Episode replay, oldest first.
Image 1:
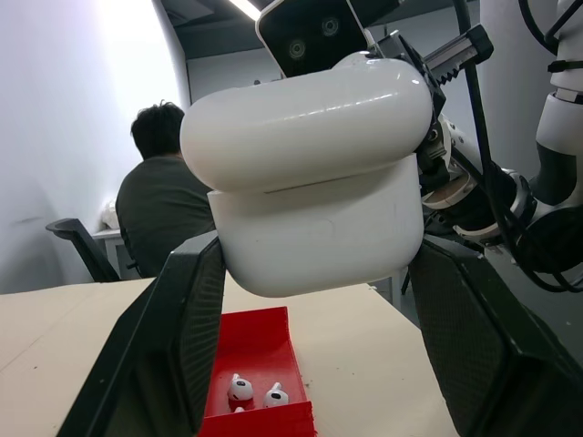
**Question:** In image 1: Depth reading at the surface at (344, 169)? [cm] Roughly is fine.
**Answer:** 8

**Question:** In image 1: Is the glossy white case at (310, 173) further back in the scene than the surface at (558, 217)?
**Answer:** No.

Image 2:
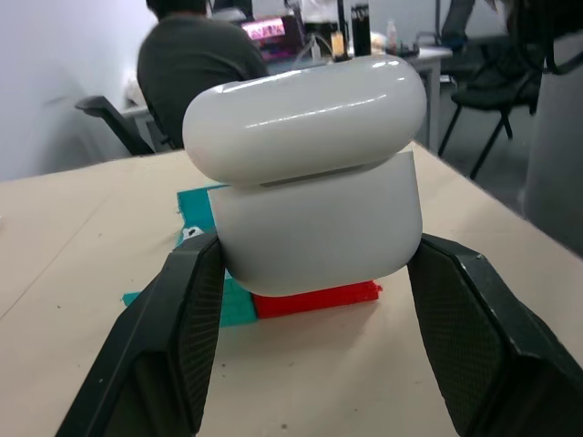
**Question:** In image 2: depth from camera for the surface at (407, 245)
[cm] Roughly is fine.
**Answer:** 9

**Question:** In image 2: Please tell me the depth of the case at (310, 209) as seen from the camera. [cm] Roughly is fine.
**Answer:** 8

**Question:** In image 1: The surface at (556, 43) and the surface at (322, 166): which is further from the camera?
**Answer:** surface at (556, 43)

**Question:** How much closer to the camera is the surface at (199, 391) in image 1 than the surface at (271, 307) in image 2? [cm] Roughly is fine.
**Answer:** 14

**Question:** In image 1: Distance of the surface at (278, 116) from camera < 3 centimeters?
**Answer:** No.

